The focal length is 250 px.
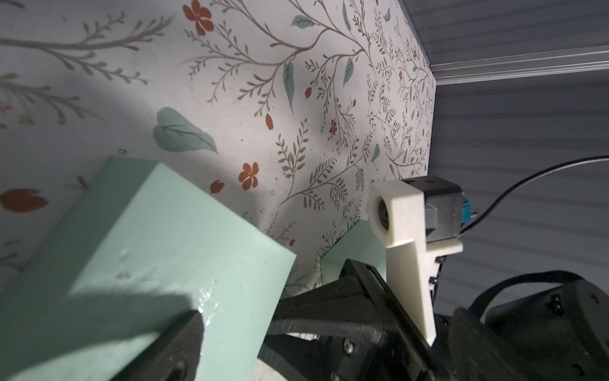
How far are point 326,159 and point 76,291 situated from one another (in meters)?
0.182

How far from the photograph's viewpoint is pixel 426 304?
0.448ft

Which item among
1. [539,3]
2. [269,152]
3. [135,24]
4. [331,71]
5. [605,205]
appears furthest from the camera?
[605,205]

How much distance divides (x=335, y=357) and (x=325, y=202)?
120mm

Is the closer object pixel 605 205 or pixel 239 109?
pixel 239 109

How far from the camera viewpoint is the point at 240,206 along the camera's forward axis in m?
0.156

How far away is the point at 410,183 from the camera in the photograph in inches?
5.52

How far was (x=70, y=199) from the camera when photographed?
0.311 feet

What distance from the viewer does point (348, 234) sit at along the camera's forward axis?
0.272m

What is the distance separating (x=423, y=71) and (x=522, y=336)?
493 mm

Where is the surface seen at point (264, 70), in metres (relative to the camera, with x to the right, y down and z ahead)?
(-0.025, -0.070, 0.157)

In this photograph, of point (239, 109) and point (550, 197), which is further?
point (550, 197)

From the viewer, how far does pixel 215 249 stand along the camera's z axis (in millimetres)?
102

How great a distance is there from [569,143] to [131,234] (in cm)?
75.9

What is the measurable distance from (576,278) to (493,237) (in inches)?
21.26

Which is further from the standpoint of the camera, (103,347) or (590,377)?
(590,377)

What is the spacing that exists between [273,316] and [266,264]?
0.032 meters

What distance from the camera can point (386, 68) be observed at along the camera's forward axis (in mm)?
327

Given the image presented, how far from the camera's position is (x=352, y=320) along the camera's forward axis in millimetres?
136

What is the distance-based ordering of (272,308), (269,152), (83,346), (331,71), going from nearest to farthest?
(83,346)
(272,308)
(269,152)
(331,71)

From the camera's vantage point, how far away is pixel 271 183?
0.174 meters

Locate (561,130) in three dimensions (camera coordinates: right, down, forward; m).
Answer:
(0.565, -0.124, 0.502)

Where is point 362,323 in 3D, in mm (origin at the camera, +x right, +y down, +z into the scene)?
(32, 66, 135)
